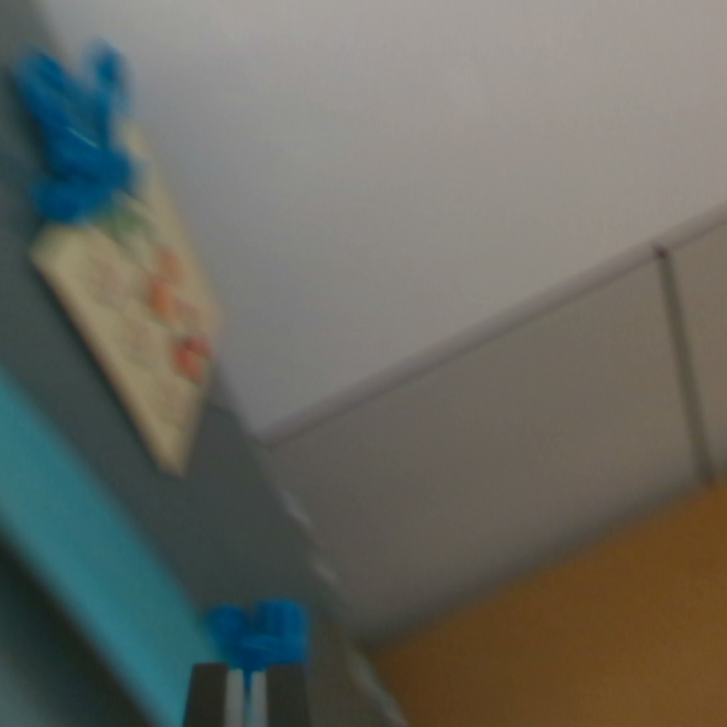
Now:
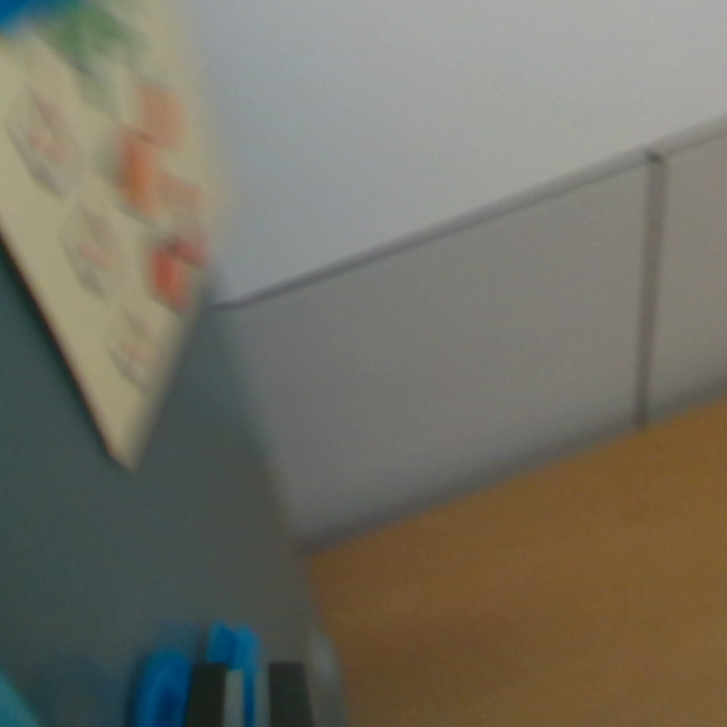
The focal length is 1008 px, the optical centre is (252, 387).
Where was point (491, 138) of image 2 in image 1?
[512, 256]
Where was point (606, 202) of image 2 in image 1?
[625, 296]
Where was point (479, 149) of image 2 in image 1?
[504, 266]
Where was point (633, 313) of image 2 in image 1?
[676, 387]
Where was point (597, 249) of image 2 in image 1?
[627, 335]
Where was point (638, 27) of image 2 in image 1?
[613, 158]
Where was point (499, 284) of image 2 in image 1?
[547, 372]
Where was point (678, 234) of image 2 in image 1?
[698, 315]
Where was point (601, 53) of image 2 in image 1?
[588, 182]
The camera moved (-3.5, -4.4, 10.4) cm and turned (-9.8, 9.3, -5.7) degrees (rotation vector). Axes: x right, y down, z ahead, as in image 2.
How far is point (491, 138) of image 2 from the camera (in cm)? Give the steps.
In image 1: (512, 256)
Lens distortion: small
With the camera's turn undone = (512, 256) rotated by (9.8, -9.3, 5.7) degrees = (369, 100)
Parallax in x = 369 - 491 = -122 px
Pixels from centre = 369 - 252 = 117 px
Depth = (focal length * move right - pixels from centre * move ahead) / parallax = (1008 * (-3.5) - 117 * 10.4) / (-122) = (-3528 - 1216.8) / (-122) = -4744.8 / (-122) = 38.9 cm
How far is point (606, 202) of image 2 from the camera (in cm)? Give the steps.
In image 1: (625, 296)
Lens distortion: small
With the camera's turn undone = (625, 296) rotated by (9.8, -9.3, 5.7) degrees = (471, 155)
Parallax in x = 471 - 606 = -135 px
Pixels from centre = 471 - 252 = 219 px
Depth = (focal length * move right - pixels from centre * move ahead) / parallax = (1008 * (-3.5) - 219 * 10.4) / (-135) = (-3528 - 2277.6) / (-135) = -5805.6 / (-135) = 43.0 cm
